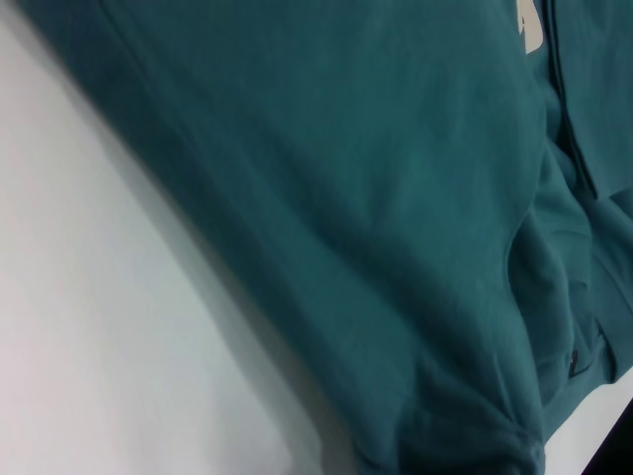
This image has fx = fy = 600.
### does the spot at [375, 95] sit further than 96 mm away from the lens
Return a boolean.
true

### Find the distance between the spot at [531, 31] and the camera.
264 mm

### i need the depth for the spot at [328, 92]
160 mm

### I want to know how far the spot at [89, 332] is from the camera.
132 mm

